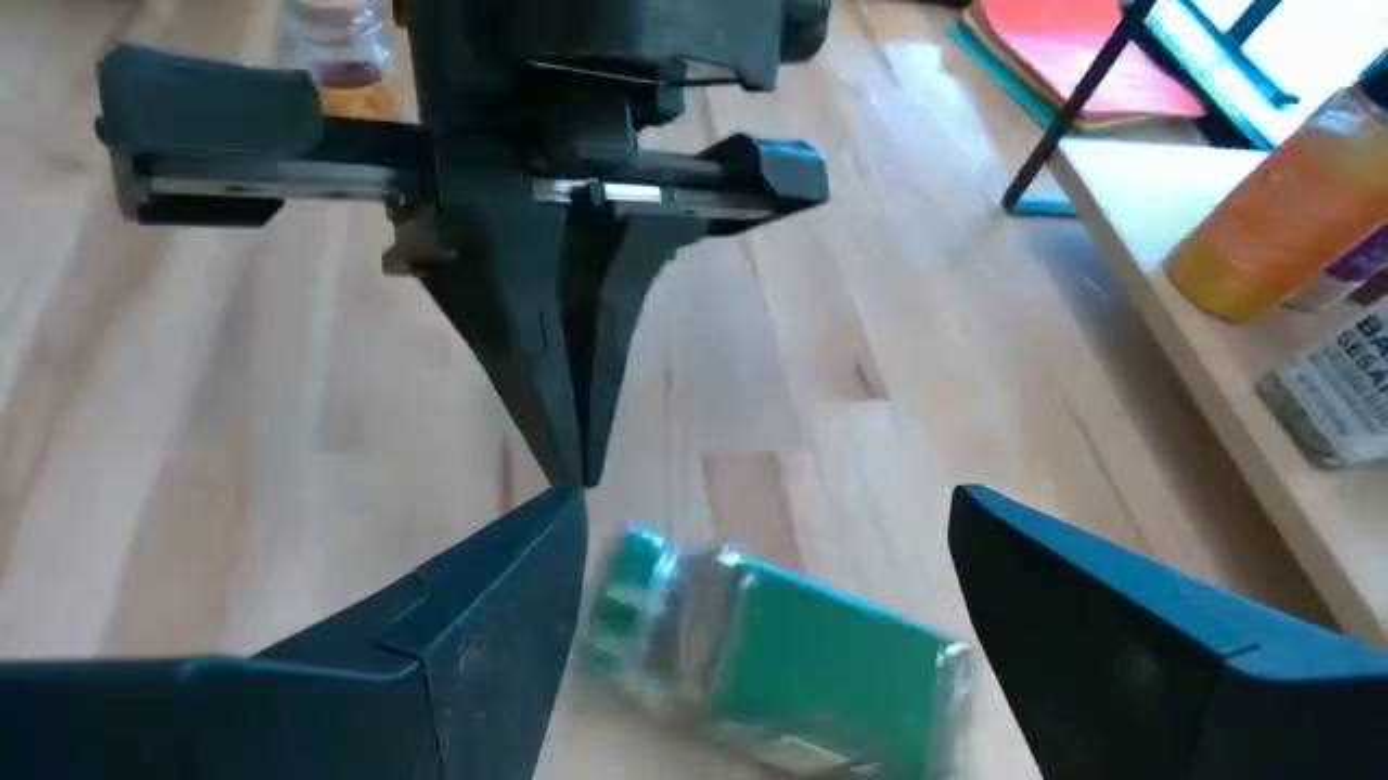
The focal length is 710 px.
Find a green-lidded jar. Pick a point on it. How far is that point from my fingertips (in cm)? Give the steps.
Where the fingertips would meet: at (775, 513), depth ~ 10.9 cm
Green-lidded jar: at (764, 659), depth ~ 17.8 cm
Ahead = object depth - fingertip depth = 17.8 - 10.9 = 6.9 cm
Right of the fingertips ~ 0.4 cm
Down from the fingertips ~ 4.9 cm
Total distance = sqrt(ahead**2 + right**2 + down**2) = sqrt(6.9**2 + 0.4**2 + 4.9**2) = 8.5 cm
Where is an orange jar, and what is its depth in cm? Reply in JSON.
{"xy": [1308, 204], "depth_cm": 25.8}
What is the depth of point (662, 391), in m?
0.274
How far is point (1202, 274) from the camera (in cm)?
29.6
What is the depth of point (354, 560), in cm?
21.5
